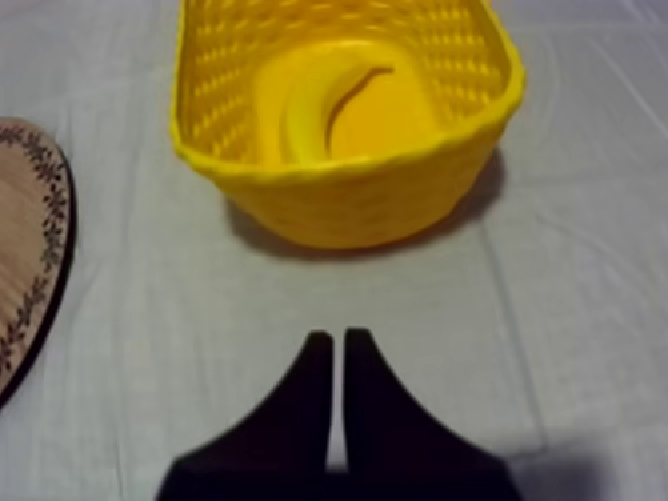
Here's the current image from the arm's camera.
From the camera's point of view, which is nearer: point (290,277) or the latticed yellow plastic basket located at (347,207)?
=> The latticed yellow plastic basket located at (347,207) is the nearer one.
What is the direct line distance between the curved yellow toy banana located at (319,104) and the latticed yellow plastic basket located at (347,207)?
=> Around 145 mm.
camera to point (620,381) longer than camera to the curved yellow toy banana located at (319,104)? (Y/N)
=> N
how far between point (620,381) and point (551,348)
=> Looks like 48 mm.
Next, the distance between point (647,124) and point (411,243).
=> I'd say 223 mm.
